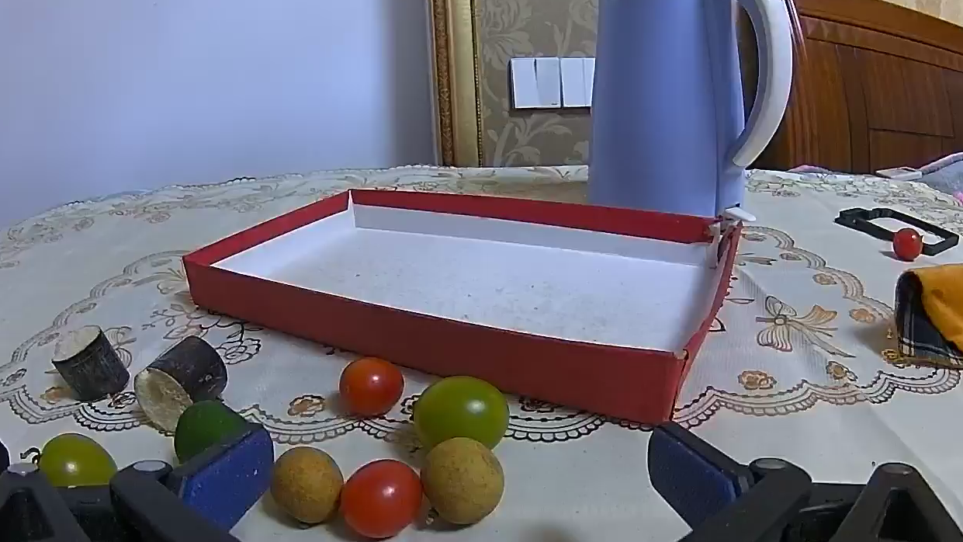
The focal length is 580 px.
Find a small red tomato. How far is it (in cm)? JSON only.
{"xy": [380, 498], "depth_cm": 17.5}
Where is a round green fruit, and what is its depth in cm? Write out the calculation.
Location: (458, 408)
Endpoints: (413, 411), (508, 411)
Apparent size = 508 - 413 = 95 px
Actual size ≈ 3.6 cm
Distance = focal length * actual size / apparent size = 580 * 3.6 / 95 = 22.0 cm
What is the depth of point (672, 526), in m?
0.175
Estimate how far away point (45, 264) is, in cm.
49.6
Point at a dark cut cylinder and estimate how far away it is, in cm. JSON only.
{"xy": [87, 359], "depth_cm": 25.4}
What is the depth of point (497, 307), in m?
0.345
